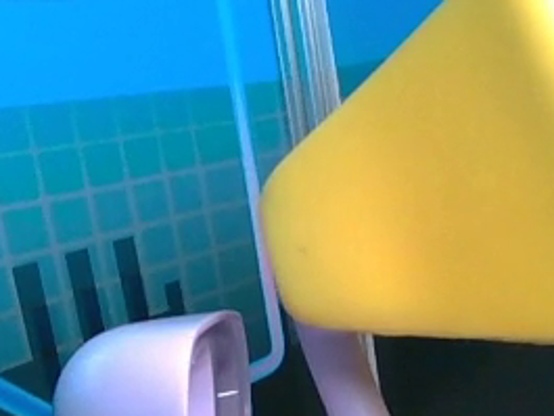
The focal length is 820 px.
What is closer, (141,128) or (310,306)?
(310,306)

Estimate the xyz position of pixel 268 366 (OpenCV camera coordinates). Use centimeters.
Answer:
(-0.7, 14.7, 74.5)

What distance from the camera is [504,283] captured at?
0.06m

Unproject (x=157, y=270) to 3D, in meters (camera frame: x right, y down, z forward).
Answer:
(-0.094, 0.051, 0.656)

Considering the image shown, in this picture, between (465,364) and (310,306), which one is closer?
(310,306)

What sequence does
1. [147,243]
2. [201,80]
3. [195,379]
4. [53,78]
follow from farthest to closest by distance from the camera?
[201,80]
[147,243]
[53,78]
[195,379]

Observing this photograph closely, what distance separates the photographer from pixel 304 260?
76 millimetres

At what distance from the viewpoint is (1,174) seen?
0.56m

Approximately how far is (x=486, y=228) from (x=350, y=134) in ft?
0.05

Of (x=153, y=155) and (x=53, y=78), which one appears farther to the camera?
(x=153, y=155)

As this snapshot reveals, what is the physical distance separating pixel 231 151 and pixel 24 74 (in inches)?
7.88

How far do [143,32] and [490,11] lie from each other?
0.62 metres

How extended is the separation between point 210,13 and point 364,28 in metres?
0.14

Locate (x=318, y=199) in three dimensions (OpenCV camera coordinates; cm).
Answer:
(0.4, -0.1, 7.5)

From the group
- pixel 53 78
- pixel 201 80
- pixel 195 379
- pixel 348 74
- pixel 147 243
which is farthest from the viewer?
pixel 348 74

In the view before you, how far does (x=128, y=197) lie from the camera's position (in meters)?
0.64

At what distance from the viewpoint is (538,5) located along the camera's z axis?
0.201 feet

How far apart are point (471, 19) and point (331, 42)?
2.353 ft

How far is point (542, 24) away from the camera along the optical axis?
0.201 ft

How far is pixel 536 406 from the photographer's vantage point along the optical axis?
696 mm

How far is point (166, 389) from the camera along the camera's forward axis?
0.227 feet

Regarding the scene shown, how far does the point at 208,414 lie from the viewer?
0.250 ft

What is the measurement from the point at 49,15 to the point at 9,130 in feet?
0.30
